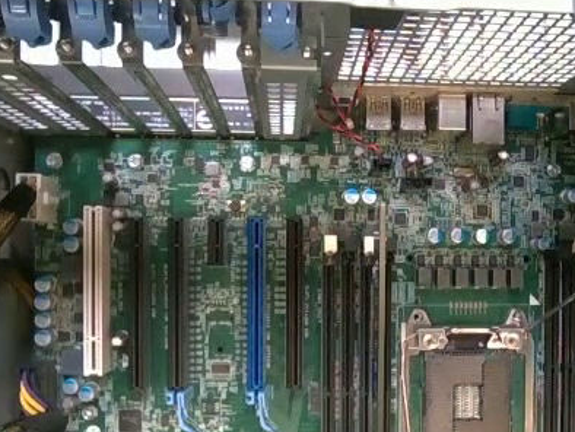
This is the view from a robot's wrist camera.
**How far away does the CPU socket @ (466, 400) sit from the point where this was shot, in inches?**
12 in or so.

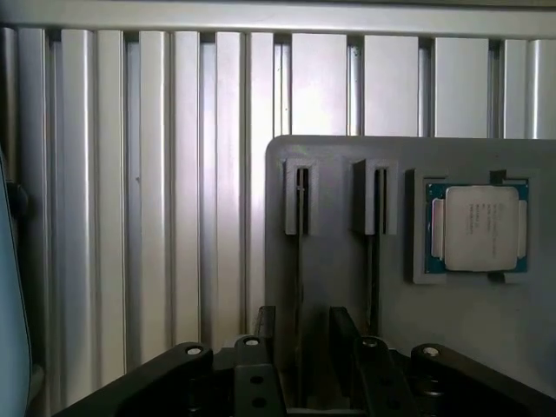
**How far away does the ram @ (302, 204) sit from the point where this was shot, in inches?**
6 in or so.

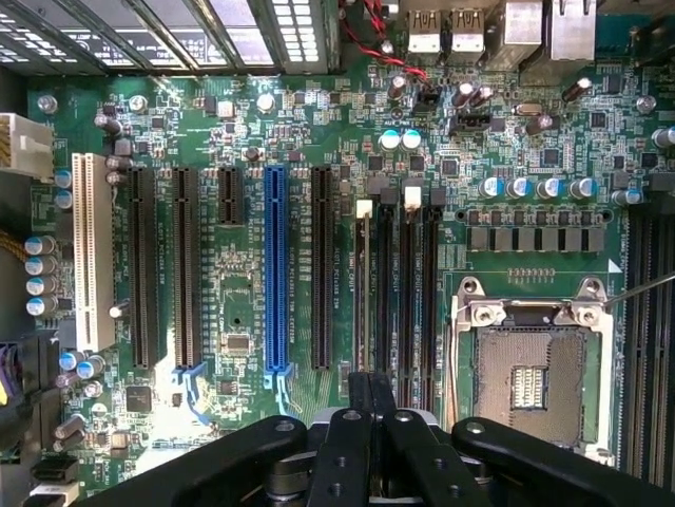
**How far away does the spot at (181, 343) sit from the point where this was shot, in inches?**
7 in or so.

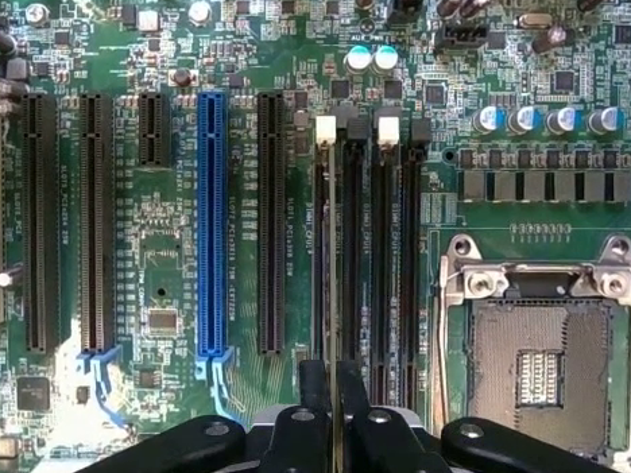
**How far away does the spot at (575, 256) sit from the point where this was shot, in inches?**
8 in or so.

